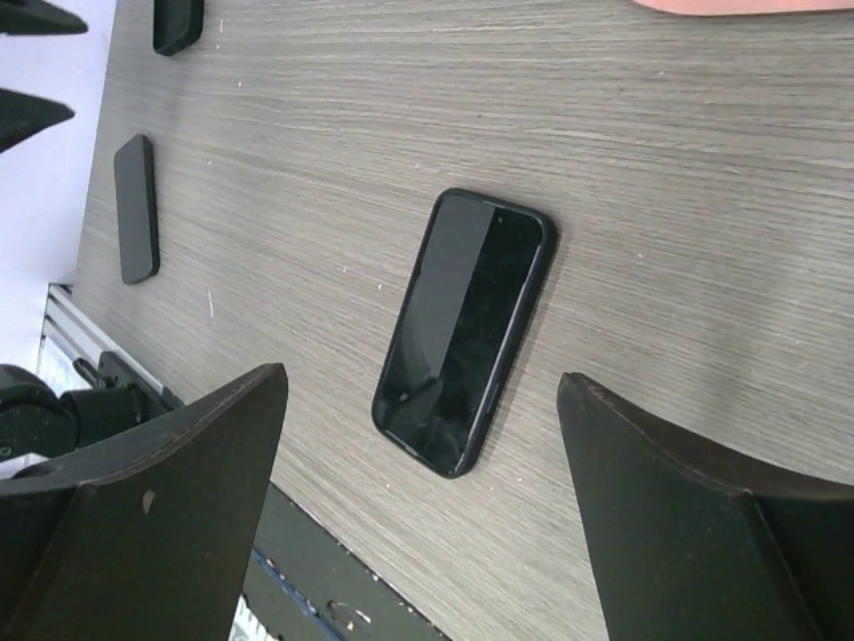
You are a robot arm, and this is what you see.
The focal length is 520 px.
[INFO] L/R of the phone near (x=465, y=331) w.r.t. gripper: right
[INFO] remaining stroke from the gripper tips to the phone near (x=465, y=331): 92 mm
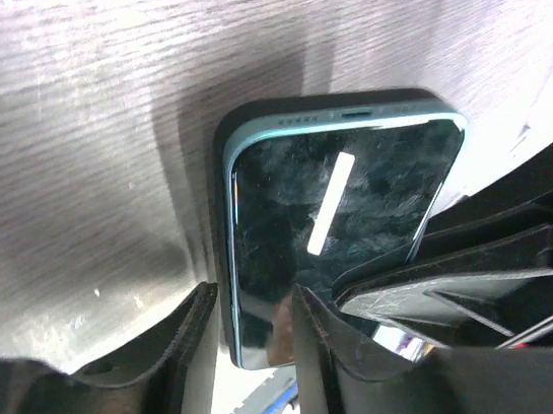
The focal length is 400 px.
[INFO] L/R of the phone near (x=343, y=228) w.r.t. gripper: right
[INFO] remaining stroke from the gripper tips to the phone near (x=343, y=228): 8 mm
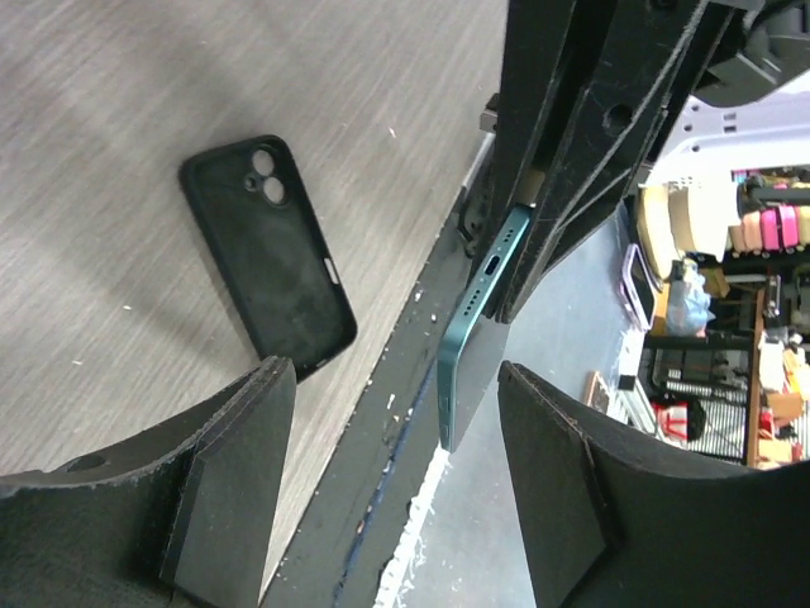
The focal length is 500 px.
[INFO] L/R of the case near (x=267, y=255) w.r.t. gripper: left
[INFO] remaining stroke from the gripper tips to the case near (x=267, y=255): 145 mm
